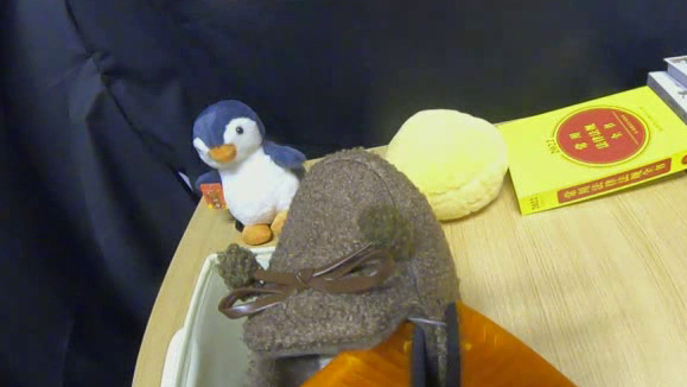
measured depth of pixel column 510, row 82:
25.1 inches
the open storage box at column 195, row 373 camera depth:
10.7 inches
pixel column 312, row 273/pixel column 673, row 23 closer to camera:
pixel column 312, row 273
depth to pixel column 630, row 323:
11.7 inches
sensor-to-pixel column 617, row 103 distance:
18.5 inches
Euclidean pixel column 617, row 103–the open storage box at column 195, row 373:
26.0 inches
